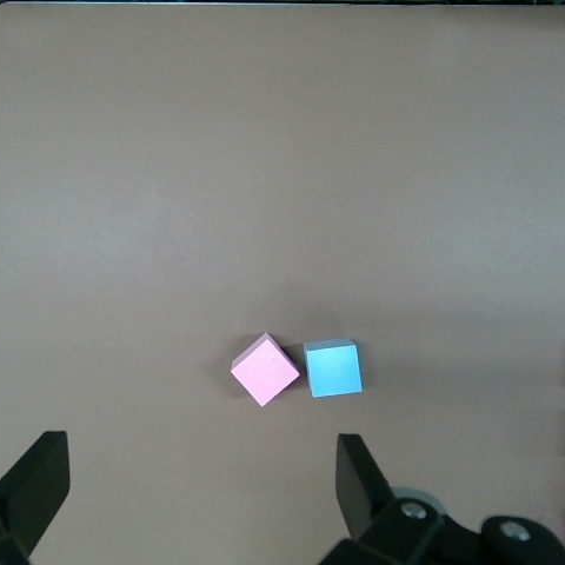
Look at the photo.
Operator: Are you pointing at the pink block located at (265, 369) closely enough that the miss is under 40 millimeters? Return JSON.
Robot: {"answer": false}
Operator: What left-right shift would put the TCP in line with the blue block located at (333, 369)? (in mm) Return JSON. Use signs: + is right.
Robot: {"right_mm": 137}
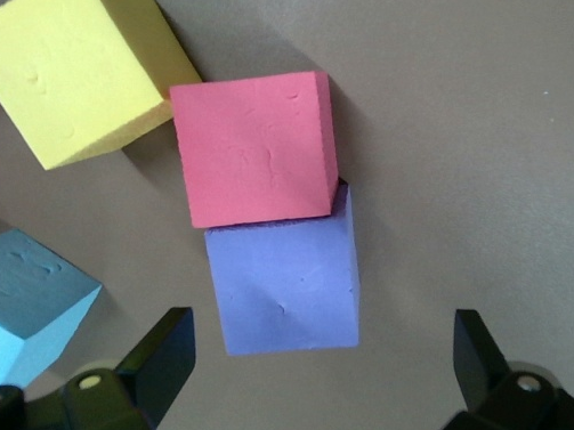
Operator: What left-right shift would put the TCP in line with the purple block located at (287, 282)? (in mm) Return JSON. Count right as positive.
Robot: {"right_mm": -18}
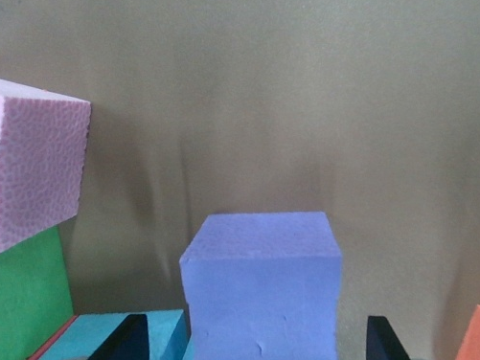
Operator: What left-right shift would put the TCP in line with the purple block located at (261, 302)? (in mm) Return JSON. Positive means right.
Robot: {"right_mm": 3}
